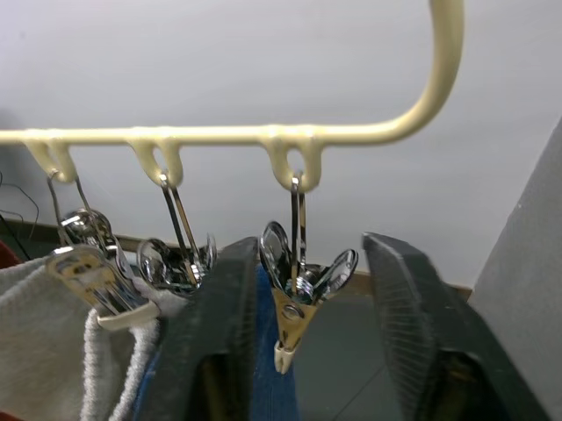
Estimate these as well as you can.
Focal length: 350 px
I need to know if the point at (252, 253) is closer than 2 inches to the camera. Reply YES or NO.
NO

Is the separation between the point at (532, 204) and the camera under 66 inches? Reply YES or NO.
YES

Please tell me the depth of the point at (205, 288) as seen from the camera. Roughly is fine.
3 inches

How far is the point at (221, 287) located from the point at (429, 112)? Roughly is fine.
4 inches

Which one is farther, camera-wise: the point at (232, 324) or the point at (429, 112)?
the point at (429, 112)

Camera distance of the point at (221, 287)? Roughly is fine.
3 inches

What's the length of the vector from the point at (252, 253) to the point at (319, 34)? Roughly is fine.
28 inches

